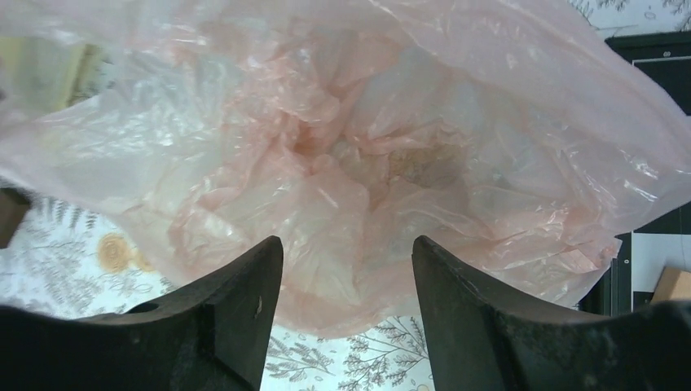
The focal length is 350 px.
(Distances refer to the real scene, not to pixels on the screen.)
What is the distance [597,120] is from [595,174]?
0.100 feet

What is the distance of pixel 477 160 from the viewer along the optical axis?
23.9 cm

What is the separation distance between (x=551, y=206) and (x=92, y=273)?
411 mm

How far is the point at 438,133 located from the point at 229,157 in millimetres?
142

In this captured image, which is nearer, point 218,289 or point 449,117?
point 218,289

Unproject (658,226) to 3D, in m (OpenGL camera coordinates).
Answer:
(0.188, -0.017, -0.211)

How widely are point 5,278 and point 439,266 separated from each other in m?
0.485

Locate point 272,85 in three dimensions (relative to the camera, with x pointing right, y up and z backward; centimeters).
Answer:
(-4.7, 7.1, -21.7)

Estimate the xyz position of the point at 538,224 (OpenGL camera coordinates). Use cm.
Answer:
(11.5, -1.5, -21.3)

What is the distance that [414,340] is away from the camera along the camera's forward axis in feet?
0.917

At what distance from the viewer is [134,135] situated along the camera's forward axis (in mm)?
246

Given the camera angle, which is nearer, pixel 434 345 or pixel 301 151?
pixel 434 345

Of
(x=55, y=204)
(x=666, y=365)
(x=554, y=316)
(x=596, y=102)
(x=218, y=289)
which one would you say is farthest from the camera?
(x=55, y=204)

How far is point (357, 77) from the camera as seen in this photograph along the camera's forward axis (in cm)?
22.9

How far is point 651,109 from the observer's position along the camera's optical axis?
18.4cm

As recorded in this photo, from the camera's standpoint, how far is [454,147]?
24.7cm

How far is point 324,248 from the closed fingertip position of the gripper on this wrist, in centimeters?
7.4

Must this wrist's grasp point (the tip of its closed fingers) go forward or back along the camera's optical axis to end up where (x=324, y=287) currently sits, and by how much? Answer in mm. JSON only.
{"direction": "forward", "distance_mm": 74}

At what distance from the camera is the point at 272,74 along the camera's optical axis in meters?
0.215

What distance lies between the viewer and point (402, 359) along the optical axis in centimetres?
28.1

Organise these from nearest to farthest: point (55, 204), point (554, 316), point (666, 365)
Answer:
point (666, 365) < point (554, 316) < point (55, 204)

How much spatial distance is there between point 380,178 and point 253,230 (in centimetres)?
10.2

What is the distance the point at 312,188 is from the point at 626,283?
20.2 cm

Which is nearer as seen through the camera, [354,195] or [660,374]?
[660,374]

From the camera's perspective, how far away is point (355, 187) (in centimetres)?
22.8

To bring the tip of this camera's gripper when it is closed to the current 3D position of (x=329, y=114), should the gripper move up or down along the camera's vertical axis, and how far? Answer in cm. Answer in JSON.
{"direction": "up", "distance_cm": 7.3}

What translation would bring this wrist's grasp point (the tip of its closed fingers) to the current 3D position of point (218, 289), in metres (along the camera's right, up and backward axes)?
(-0.031, -0.004, 0.063)
